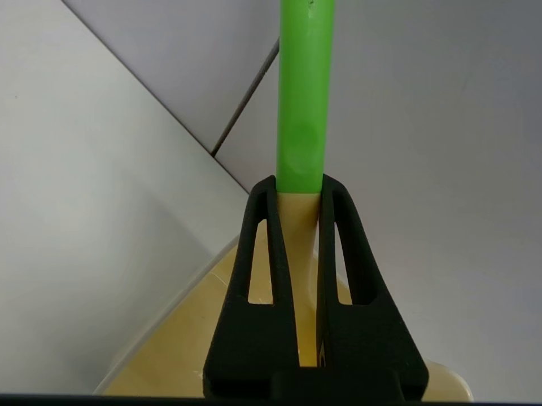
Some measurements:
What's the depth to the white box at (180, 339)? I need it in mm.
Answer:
Roughly 230 mm from the viewpoint.
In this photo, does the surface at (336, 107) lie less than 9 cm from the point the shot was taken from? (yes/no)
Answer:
no
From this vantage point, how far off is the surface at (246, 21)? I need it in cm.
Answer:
I'd estimate 19.1 cm.
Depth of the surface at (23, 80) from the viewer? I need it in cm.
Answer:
24.3 cm or so.
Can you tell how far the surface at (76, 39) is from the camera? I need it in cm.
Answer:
That's 26.6 cm.
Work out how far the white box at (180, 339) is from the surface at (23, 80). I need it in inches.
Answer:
Estimated: 8.0 in.
